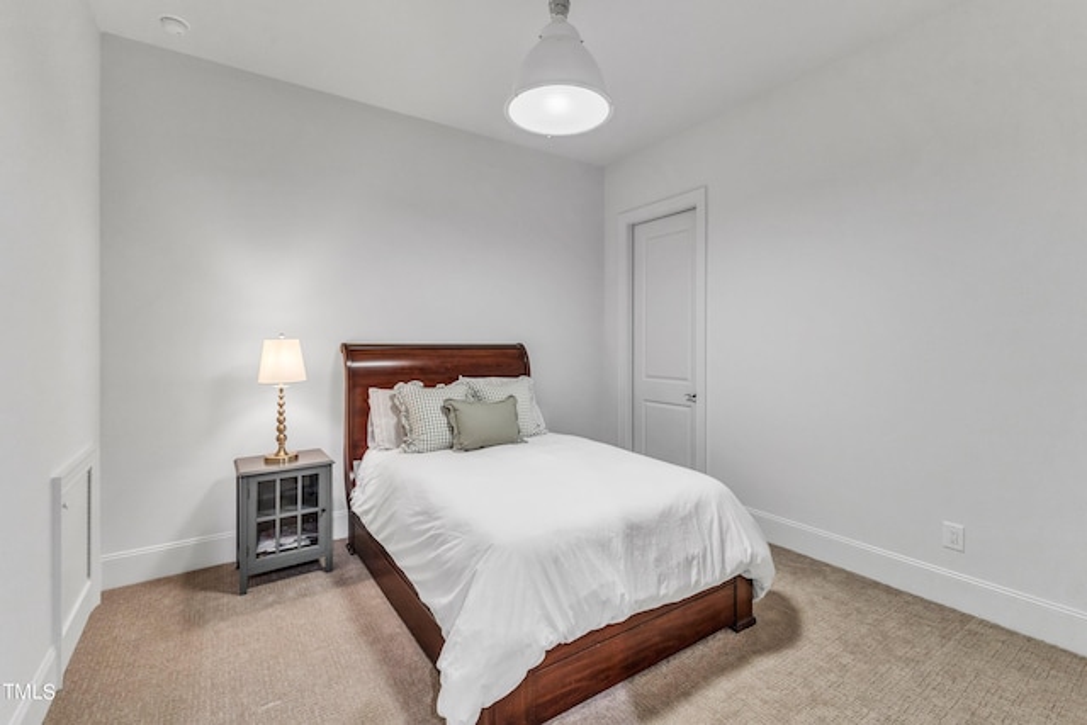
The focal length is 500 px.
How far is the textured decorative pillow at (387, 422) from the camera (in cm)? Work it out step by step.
Edges: (385, 388), (384, 449)
Real size ~ 37.4 cm
Size in the image = sqrt((385 - 384)**2 + (449 - 388)**2) = 61 px
Depth = focal length * real size / size in the image = 500 * 37.4 / 61 = 306.6 cm
